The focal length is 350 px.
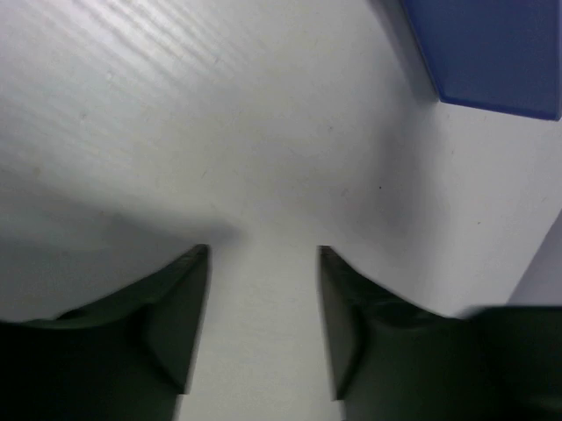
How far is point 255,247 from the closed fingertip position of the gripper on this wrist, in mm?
52

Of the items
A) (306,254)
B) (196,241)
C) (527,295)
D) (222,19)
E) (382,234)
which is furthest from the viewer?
(527,295)

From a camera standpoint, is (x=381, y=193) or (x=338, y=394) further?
(x=381, y=193)

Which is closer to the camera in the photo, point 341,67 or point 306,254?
point 341,67

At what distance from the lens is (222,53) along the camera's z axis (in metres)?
0.146

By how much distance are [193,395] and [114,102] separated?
0.179m

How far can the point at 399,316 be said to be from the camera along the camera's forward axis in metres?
0.072

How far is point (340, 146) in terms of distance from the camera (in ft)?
0.696

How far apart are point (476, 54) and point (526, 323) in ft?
0.716

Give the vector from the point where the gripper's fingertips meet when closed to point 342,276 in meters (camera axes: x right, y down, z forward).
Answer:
(0.026, 0.002, -0.046)

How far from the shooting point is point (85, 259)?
0.143m

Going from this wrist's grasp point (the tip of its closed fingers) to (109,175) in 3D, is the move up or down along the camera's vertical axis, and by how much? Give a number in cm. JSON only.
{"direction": "up", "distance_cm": 3.2}

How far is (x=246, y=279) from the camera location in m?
0.205

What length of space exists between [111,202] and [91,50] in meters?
0.057

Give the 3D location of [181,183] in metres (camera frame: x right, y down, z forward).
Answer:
(-0.042, -0.014, 0.157)

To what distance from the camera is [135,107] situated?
0.133m

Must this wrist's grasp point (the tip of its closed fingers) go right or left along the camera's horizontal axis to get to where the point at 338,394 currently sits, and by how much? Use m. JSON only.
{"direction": "right", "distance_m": 0.023}

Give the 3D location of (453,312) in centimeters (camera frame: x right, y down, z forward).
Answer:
(25.5, 14.1, 48.7)

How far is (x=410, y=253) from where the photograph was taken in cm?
32.7

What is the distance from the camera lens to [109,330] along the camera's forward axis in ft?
0.198

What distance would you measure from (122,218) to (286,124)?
0.093 meters

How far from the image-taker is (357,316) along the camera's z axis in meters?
0.074

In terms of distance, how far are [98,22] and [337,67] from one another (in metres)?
0.119

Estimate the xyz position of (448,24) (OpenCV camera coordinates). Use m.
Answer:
(0.099, -0.107, 0.194)

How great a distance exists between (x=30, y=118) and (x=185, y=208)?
6.9cm

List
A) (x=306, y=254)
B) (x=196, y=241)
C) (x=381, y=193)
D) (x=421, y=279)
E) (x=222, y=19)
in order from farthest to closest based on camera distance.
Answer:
1. (x=421, y=279)
2. (x=381, y=193)
3. (x=306, y=254)
4. (x=196, y=241)
5. (x=222, y=19)

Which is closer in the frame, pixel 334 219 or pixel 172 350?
pixel 172 350
